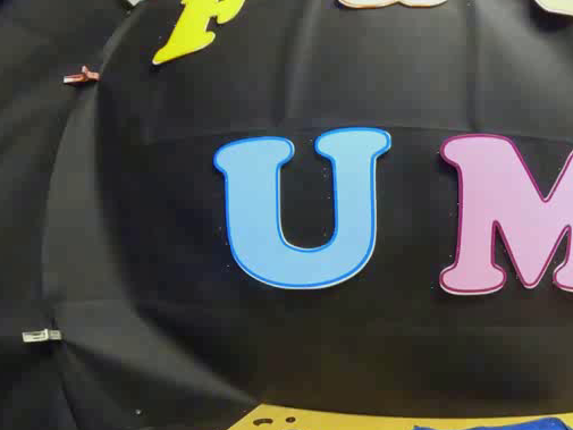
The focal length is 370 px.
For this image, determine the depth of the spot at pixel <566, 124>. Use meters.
0.482m

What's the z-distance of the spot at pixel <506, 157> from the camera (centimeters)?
51.5cm

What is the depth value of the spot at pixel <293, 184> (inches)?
26.0in

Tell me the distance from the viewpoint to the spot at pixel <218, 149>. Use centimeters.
72.1cm

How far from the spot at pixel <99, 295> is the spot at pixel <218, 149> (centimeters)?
47.3cm

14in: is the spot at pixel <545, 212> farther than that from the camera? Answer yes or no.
Yes

